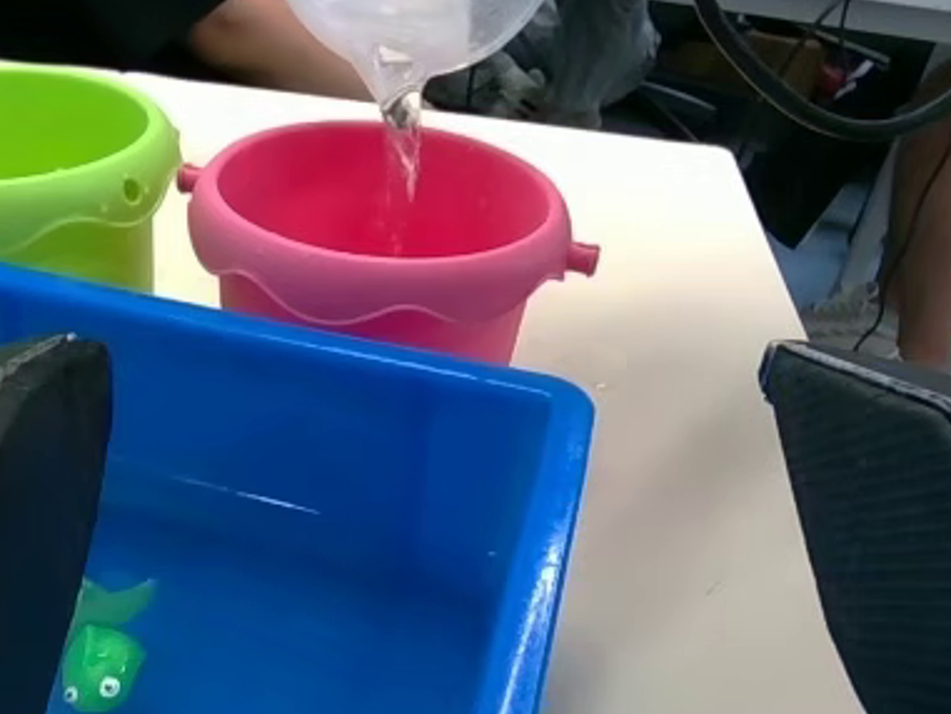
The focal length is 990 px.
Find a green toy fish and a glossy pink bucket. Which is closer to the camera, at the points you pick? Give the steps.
Green toy fish: pixel (101, 665), depth ≈ 22.8 cm
Glossy pink bucket: pixel (295, 265), depth ≈ 26.5 cm
Depths: 22.8 < 26.5
Closer to the camera: green toy fish
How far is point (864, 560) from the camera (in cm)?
8.1
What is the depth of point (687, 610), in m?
0.293
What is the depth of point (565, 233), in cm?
29.4
